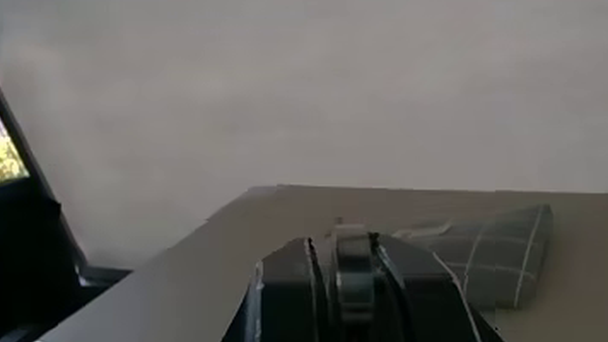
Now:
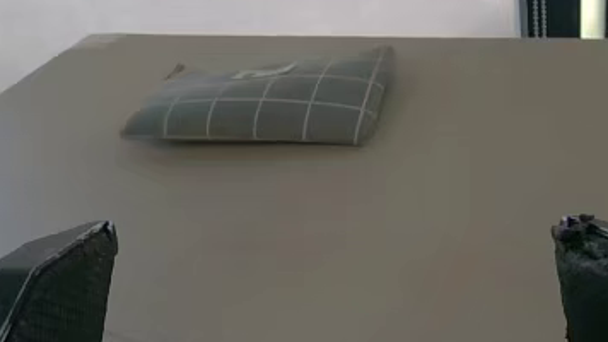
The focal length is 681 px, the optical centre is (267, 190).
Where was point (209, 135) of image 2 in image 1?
hidden
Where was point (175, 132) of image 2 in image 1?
hidden
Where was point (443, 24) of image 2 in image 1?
[603, 173]
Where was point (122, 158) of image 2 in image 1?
hidden
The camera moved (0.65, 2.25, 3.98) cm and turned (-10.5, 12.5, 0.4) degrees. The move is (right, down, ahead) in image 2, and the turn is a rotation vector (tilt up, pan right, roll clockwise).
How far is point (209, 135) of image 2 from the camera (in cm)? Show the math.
Same point in image 1: hidden, so can't triangulate
Depth by eye ≈ 53.8 cm
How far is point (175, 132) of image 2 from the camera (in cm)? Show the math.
Same point in image 1: hidden, so can't triangulate
Depth by eye ≈ 54.8 cm
